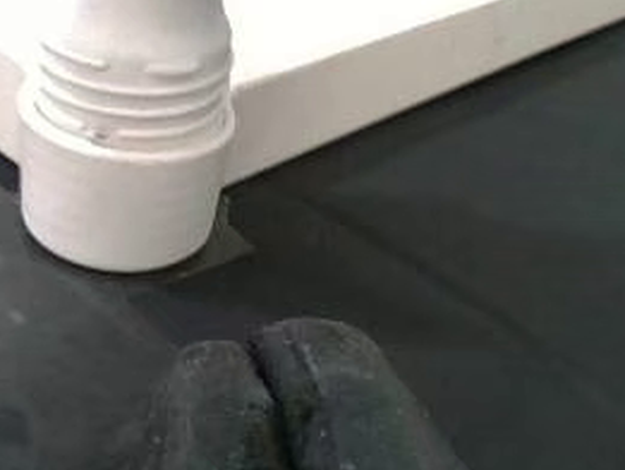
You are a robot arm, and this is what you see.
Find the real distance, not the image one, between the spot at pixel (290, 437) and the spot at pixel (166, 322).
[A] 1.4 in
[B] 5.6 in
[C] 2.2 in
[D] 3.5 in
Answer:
B
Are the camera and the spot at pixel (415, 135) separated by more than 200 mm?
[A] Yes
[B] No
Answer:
A
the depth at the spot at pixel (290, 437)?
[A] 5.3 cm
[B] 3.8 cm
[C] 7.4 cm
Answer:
C
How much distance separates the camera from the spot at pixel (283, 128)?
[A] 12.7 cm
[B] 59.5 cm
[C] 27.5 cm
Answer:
C
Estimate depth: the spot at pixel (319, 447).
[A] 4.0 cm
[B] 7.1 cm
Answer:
B
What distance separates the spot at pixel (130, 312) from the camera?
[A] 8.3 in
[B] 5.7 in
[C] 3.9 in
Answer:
A
